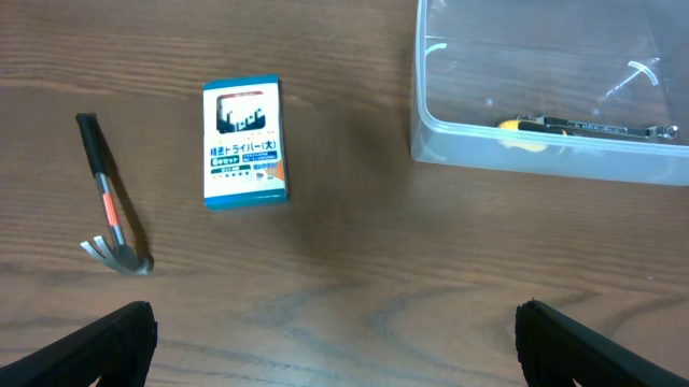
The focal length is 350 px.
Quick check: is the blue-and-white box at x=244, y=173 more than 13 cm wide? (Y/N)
N
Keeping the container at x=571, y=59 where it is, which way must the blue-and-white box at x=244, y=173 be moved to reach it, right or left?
right
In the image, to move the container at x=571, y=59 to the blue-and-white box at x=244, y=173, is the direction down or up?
down
